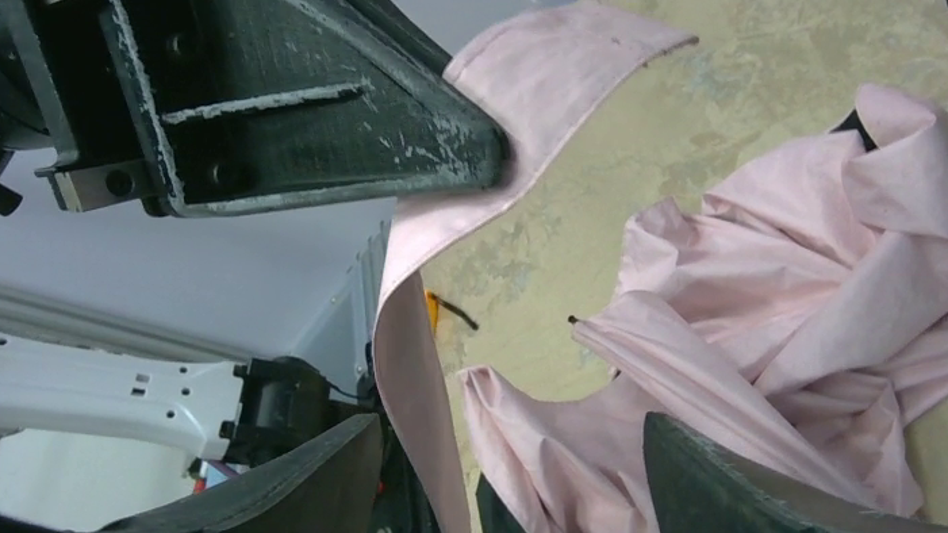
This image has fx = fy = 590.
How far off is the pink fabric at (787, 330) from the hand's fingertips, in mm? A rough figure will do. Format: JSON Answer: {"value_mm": 165}
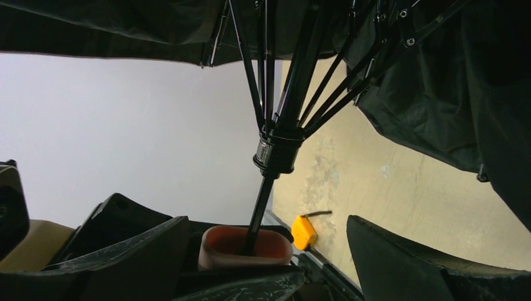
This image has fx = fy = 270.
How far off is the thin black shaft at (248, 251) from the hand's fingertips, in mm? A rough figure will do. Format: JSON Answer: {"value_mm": 25}
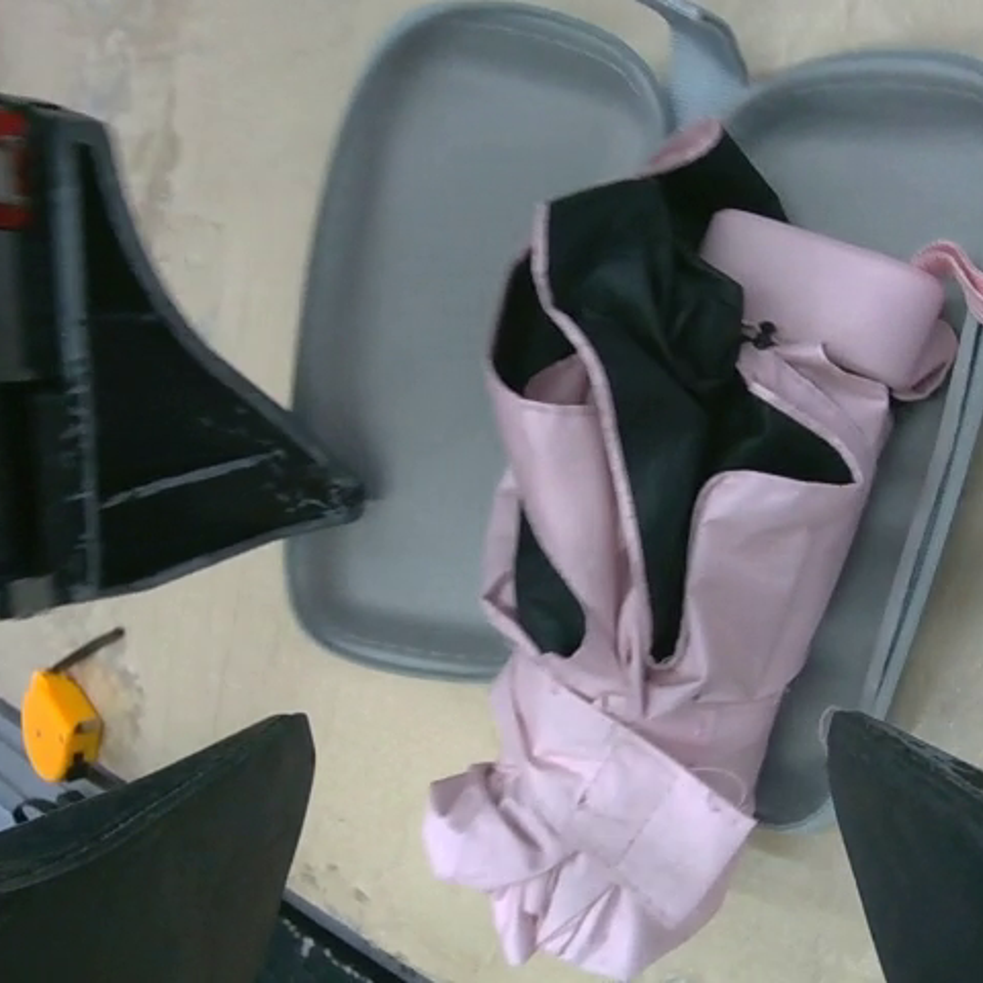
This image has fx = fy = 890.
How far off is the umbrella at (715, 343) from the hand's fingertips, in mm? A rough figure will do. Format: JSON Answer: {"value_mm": 79}
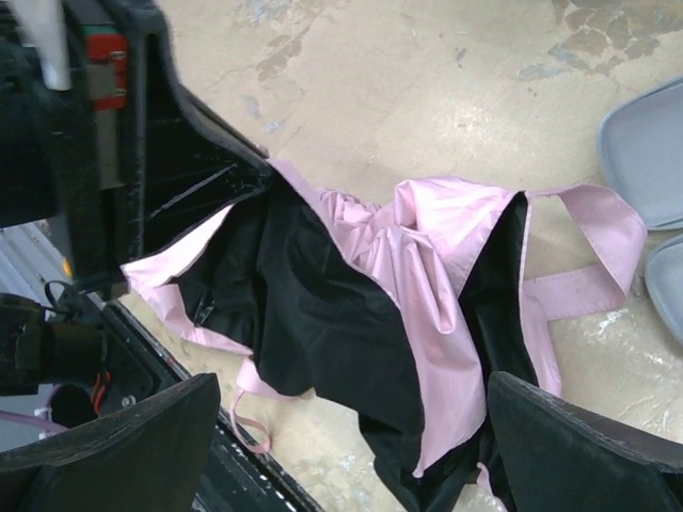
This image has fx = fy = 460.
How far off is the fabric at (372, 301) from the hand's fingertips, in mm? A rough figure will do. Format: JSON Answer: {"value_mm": 77}
